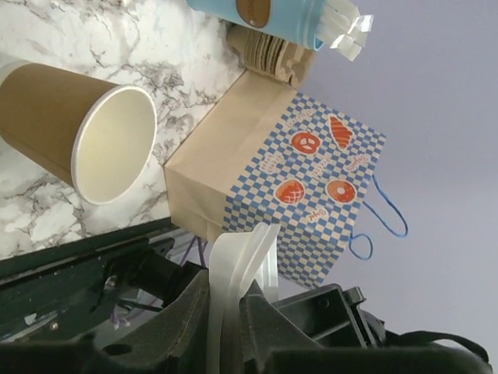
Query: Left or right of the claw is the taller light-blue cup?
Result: right
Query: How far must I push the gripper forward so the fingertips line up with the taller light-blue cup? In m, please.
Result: 0.319 m
